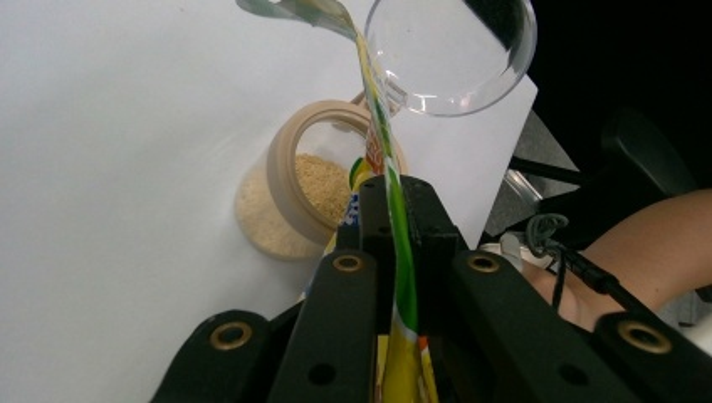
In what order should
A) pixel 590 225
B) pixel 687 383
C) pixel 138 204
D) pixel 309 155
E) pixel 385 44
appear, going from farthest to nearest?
pixel 590 225 → pixel 309 155 → pixel 138 204 → pixel 385 44 → pixel 687 383

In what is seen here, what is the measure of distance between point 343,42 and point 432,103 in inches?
6.65

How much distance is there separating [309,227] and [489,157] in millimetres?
282

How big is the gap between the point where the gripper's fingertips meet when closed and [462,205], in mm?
264

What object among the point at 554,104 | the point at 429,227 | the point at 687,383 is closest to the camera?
the point at 687,383

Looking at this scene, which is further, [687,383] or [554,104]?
[554,104]

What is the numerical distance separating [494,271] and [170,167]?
8.75 inches

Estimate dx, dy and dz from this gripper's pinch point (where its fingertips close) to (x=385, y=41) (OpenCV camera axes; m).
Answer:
(0.005, -0.087, 0.069)

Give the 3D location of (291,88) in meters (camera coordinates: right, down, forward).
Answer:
(-0.051, -0.091, 0.293)

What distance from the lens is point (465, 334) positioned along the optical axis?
0.071m

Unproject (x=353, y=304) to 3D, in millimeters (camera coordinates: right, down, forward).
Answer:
(0, 18, 63)

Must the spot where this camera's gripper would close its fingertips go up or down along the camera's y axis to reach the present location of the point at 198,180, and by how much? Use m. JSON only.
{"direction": "up", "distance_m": 0.020}

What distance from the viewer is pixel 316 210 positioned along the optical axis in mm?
176

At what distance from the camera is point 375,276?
7.1 cm

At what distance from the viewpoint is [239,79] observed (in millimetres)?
272

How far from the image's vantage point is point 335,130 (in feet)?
0.997

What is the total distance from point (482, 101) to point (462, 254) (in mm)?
133

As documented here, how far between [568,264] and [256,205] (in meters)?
0.198

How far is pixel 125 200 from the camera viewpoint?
0.713 ft

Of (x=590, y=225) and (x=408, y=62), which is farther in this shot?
(x=590, y=225)

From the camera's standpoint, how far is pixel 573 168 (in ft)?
4.874

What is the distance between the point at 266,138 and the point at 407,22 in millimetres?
139

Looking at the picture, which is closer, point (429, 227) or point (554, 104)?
point (429, 227)

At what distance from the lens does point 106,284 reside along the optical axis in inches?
7.99

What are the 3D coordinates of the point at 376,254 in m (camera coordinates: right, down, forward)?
(0.005, 0.012, 0.083)

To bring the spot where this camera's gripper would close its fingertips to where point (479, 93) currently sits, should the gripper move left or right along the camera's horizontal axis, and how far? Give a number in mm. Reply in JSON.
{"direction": "right", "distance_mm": 54}

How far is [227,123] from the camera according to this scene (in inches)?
10.24
